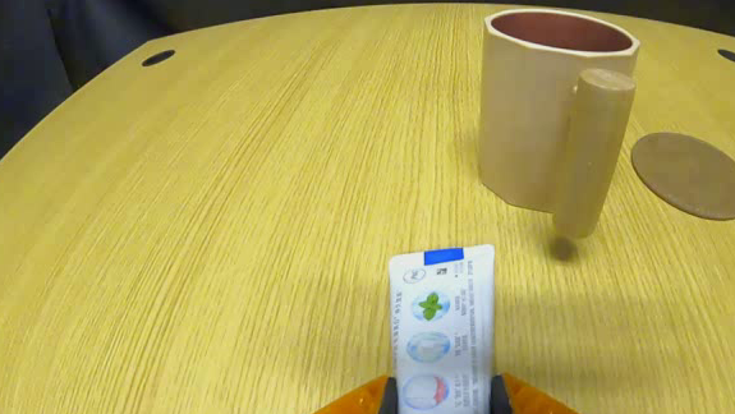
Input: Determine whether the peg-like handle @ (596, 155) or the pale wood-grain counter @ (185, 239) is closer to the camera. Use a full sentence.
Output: Comparing the peg-like handle @ (596, 155) and the pale wood-grain counter @ (185, 239), the smaller distance from the camera belongs to the peg-like handle.
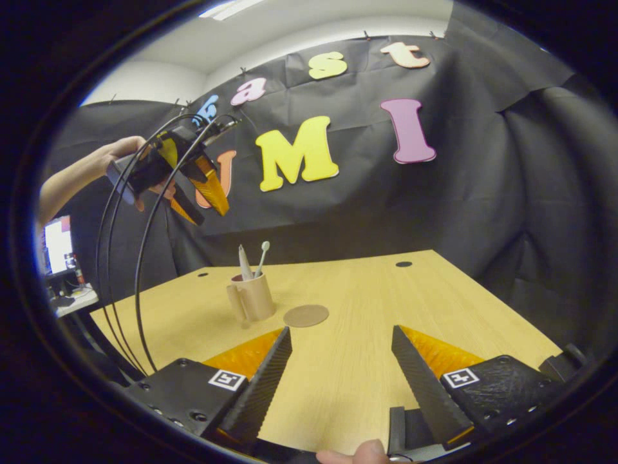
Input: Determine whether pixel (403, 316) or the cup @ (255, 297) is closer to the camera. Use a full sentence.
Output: Comparing pixel (403, 316) and the cup @ (255, 297), the smaller distance from the camera belongs to pixel (403, 316).
